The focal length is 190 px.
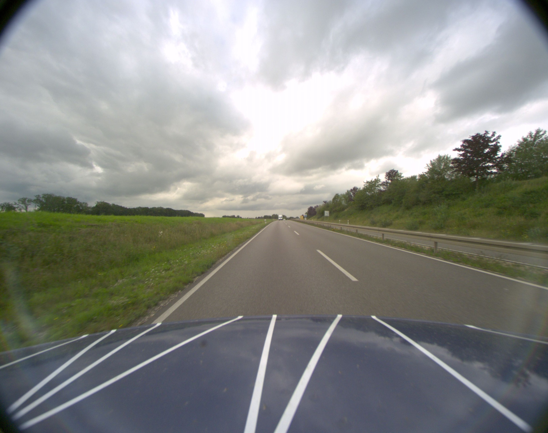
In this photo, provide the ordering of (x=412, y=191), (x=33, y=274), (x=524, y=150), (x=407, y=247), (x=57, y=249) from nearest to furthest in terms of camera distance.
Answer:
(x=33, y=274) < (x=57, y=249) < (x=407, y=247) < (x=524, y=150) < (x=412, y=191)

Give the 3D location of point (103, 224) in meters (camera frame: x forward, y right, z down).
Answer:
(9.33, -8.34, 0.27)

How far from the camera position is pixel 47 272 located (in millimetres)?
5203

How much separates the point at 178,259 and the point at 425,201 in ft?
120

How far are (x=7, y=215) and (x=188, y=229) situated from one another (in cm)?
801

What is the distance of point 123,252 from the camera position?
7.36 metres

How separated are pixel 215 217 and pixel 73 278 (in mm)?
23909

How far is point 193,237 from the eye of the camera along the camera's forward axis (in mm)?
13751

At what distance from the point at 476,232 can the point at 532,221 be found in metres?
3.47

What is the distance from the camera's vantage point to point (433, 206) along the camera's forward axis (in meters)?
29.1

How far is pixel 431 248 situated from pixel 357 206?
53.7 m

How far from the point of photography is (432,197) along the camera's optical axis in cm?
2929

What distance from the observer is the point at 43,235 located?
6393 mm

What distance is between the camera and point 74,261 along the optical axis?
572 centimetres

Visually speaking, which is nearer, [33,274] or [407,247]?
[33,274]

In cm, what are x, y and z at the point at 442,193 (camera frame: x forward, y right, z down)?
(2949, 2572, -383)

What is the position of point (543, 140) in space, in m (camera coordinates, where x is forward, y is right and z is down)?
(26.98, 37.64, -11.00)

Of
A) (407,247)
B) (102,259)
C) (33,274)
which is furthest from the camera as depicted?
(407,247)

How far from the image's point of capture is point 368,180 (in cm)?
5331

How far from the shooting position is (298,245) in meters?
10.8

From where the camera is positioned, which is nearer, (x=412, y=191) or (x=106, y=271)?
(x=106, y=271)

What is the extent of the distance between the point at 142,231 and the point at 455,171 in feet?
134

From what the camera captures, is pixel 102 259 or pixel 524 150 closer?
pixel 102 259
